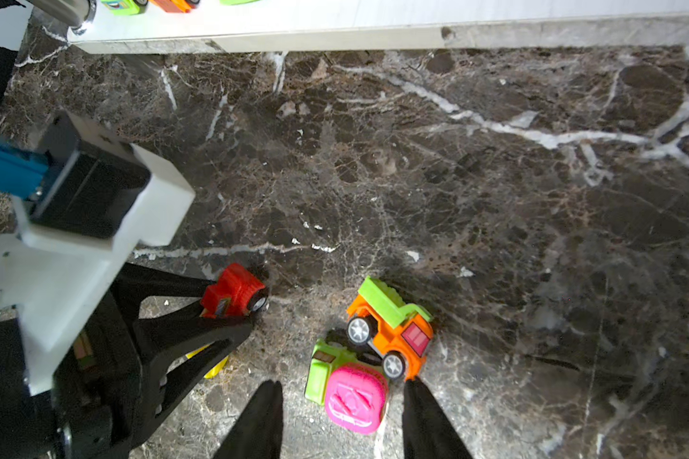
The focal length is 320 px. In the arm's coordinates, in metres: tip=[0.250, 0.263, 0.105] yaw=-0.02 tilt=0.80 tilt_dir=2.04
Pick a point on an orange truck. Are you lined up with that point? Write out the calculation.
Orange truck: pixel (390, 332)
Going straight down, the gripper lands at: (399, 352)
Offset right in the image ≈ -0.005 m
Offset up in the image ≈ 0.008 m
Image right, in the arm's axes = (cos(yaw), sin(yaw)) = (cos(-0.02), sin(-0.02)) = (1.000, -0.020)
Image up, in the arm's axes = (-sin(yaw), cos(yaw)) = (0.020, 1.000)
Move = offset right × image right + offset up × image up = -0.005 × (1.000, -0.020) + 0.008 × (0.020, 1.000) = (-0.005, 0.008) m
Goal = tip + move = (0.250, 0.263) + (-0.005, 0.008) = (0.245, 0.271) m
Distance to move = √((-0.005)² + 0.008²) = 0.009 m
Lined up (within 0.02 m)? 0.009 < 0.02, so yes
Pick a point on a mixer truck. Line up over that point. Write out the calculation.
Mixer truck: pixel (355, 399)
Going straight down, the gripper lands at: (399, 352)
Offset right in the image ≈ -0.021 m
Offset up in the image ≈ -0.020 m
Image right, in the arm's axes = (cos(yaw), sin(yaw)) = (cos(-0.02), sin(-0.02)) = (1.000, -0.020)
Image up, in the arm's axes = (-sin(yaw), cos(yaw)) = (0.020, 1.000)
Move = offset right × image right + offset up × image up = -0.021 × (1.000, -0.020) + (-0.020) × (0.020, 1.000) = (-0.021, -0.020) m
Goal = tip + move = (0.250, 0.263) + (-0.021, -0.020) = (0.229, 0.243) m
Distance to move = √((-0.021)² + (-0.020)²) = 0.029 m
Already lined up (within 0.02 m)? 0.029 ≥ 0.02, so no
